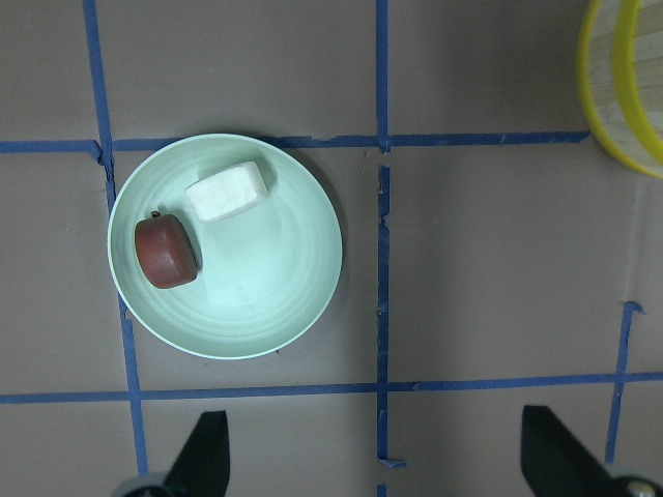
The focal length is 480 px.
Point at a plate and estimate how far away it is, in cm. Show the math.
Position in the image: (267, 259)
Edges: (108, 246), (341, 246)
Size in the image = 341 - 108 = 233 px
Physical size: about 19.9 cm
Distance = focal length * physical size / size in the image = 480 * 19.9 / 233 = 41.0 cm
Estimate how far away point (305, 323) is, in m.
0.437
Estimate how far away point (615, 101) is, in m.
0.383
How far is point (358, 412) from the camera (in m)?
0.484
